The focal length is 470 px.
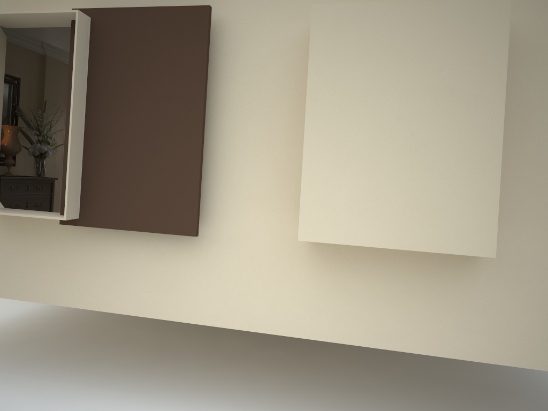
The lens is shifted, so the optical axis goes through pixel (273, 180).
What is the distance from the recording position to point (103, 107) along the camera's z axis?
10.4ft

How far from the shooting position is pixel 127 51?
313 cm

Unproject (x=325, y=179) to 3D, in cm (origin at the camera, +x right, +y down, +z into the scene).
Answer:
(29, -1, 268)

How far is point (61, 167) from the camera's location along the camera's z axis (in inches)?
241

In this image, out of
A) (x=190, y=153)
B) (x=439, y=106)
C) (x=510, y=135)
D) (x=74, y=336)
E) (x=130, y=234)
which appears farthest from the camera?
(x=74, y=336)

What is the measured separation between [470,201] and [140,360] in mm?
3239

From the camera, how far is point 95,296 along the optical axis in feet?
10.9

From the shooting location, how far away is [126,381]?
384cm

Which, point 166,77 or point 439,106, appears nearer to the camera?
point 439,106

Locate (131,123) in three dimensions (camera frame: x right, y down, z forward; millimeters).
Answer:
(-935, -373, 3119)

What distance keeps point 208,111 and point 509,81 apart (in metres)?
1.84

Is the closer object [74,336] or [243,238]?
[243,238]

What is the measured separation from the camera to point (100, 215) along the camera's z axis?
3163 millimetres

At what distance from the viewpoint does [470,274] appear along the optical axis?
277 centimetres

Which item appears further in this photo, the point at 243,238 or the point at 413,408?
the point at 413,408

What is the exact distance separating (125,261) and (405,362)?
9.68 feet

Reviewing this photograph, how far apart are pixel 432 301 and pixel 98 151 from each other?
233 cm

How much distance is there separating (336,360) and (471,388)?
1.19 meters

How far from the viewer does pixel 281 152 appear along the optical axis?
3.03 m

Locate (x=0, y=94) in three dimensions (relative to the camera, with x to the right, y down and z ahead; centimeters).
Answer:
(-201, -63, 349)

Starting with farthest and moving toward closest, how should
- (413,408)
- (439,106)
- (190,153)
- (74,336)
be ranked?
(74,336), (413,408), (190,153), (439,106)

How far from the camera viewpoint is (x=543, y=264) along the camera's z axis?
106 inches

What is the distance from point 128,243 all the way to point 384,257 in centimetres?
171
